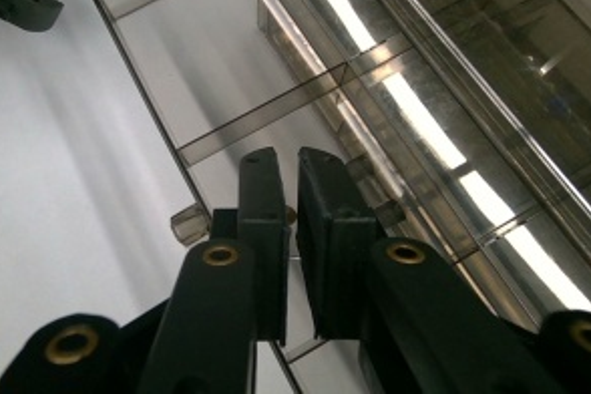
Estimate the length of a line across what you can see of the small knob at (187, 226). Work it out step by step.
True size ≈ 1.2 cm
Edge pixels: (174, 235), (208, 213)
Size in pixels = √((208 − 174)² + (235 − 213)²) = 40 px
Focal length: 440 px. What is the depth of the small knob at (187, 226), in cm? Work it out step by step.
Depth = focal length × true size ÷ size in pixels = 440 × 1.2 ÷ 40 = 13.2 cm
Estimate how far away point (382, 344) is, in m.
0.070
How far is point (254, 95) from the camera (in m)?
0.242
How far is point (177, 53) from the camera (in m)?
0.252
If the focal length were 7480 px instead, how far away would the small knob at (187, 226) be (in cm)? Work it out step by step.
Depth = focal length × true size ÷ size in pixels = 7480 × 1.2 ÷ 40 = 224.4 cm
